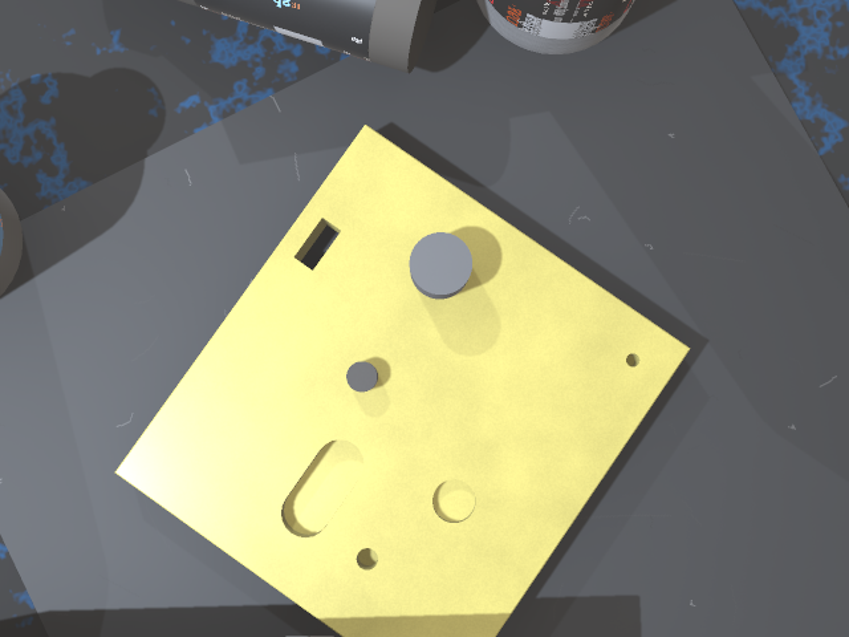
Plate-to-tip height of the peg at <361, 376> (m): 0.007
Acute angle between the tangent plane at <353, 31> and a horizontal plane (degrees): 61
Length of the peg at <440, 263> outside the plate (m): 0.016
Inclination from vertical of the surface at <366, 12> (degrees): 50
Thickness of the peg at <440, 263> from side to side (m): 0.022
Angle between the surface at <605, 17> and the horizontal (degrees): 90
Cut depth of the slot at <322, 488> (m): 0.006
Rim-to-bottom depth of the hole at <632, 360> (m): 0.008
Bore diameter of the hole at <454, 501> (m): 0.016
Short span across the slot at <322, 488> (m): 0.018
